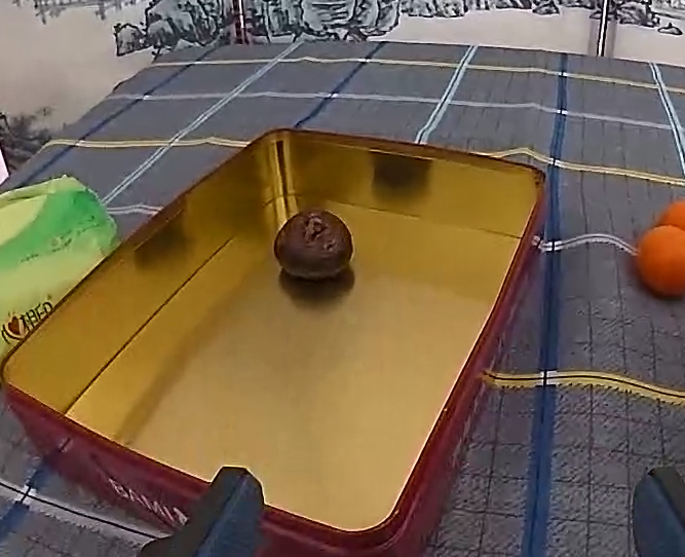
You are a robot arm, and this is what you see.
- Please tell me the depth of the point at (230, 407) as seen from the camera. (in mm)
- 271 millimetres
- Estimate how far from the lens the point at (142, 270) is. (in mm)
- 311 millimetres
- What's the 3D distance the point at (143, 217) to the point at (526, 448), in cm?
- 29 centimetres
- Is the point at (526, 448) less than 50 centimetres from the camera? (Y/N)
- Y
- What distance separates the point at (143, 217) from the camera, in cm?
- 41 centimetres
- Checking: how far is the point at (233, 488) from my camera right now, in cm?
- 10 centimetres
